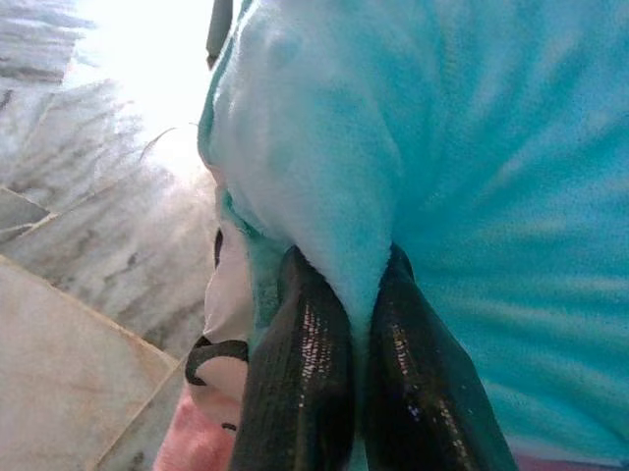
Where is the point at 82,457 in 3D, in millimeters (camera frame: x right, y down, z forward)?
(-246, 233, 415)

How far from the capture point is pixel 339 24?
81 mm

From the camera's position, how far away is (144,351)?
505mm

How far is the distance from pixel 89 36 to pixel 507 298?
1412mm

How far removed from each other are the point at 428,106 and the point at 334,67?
0.082 feet

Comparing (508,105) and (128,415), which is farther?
(128,415)

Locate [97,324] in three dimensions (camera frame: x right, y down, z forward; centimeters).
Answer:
(-28.7, 11.7, 52.0)

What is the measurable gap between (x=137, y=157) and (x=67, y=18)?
79.3 centimetres

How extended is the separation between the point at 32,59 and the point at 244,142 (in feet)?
3.972

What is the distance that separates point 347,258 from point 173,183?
0.745 meters

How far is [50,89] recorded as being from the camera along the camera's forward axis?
0.902m

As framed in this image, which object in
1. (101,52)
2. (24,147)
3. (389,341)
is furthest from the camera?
(101,52)

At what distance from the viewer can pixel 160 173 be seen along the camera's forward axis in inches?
30.15

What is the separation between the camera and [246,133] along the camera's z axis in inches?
3.40

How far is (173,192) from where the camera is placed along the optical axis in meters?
0.733

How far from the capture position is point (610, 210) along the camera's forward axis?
0.091m

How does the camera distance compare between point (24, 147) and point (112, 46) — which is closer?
point (24, 147)

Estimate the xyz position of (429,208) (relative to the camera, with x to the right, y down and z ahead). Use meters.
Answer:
(0.028, -0.007, 0.100)

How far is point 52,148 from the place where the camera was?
0.758 m

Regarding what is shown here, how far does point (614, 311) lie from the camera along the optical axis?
90 mm

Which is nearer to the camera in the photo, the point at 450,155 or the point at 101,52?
the point at 450,155

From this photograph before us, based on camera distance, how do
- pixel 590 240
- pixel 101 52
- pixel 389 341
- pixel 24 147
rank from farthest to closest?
1. pixel 101 52
2. pixel 24 147
3. pixel 590 240
4. pixel 389 341
